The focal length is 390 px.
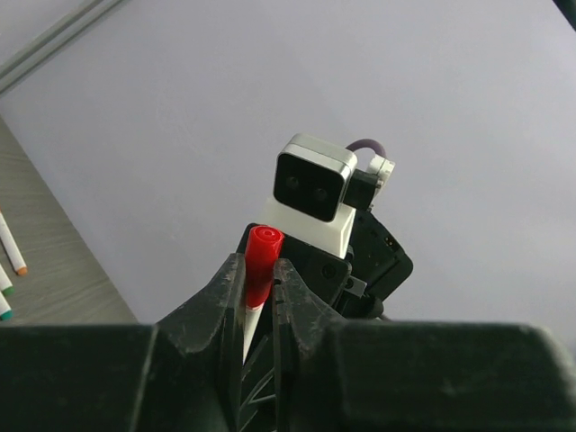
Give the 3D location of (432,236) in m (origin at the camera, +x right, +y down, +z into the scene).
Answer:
(0.255, 0.036, 0.706)

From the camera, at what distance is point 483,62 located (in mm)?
702

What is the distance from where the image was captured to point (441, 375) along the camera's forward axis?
3.2 cm

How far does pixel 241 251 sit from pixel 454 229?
58.5cm

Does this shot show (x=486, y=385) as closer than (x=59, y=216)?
Yes

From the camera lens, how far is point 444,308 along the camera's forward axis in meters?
0.708

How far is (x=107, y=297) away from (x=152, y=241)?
125 mm

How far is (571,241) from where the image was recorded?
70.8cm

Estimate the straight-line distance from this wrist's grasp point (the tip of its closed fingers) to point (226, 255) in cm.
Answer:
56.5

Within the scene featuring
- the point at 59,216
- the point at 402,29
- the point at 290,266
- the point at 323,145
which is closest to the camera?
the point at 290,266

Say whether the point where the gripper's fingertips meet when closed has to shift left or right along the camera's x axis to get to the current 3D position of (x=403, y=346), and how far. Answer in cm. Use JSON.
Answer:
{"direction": "right", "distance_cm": 2.2}

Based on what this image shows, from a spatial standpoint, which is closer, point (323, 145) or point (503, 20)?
point (323, 145)

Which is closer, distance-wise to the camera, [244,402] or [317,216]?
[244,402]

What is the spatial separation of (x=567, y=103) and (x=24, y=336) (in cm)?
86.6

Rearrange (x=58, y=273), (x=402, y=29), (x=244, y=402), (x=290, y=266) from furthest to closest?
(x=402, y=29) → (x=58, y=273) → (x=244, y=402) → (x=290, y=266)

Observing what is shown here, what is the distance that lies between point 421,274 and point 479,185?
18.5 centimetres

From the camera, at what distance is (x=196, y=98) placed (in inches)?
27.49

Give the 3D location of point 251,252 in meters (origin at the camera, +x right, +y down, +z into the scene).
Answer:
(-0.013, 0.013, 0.137)

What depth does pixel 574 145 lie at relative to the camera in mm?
705

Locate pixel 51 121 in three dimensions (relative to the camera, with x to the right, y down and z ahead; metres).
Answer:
(-0.440, -0.177, 0.693)

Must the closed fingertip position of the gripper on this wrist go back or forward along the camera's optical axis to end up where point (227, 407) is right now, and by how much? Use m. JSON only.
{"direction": "back", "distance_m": 0.067}

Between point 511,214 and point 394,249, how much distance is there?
1.695 ft

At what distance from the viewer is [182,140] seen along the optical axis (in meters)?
0.699

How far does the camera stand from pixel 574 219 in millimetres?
707

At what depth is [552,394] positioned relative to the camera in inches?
1.23

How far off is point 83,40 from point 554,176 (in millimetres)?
883

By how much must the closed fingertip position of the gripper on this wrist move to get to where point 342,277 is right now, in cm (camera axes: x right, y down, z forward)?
(4.1, 1.4, 6.2)
